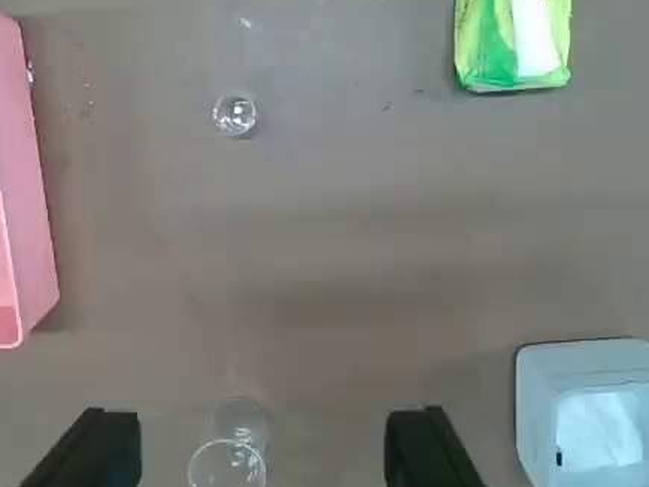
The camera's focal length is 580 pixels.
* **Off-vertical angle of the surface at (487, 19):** 48 deg
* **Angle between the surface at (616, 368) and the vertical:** 3 deg
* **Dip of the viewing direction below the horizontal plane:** 77 deg
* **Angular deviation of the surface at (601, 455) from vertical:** 66 deg
